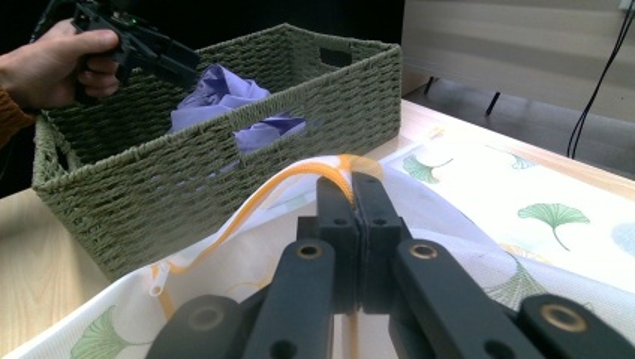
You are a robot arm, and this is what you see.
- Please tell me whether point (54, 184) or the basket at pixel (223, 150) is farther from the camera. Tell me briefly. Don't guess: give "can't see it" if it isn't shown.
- My answer is the basket at pixel (223, 150).
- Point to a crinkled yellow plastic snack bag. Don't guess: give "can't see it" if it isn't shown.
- can't see it
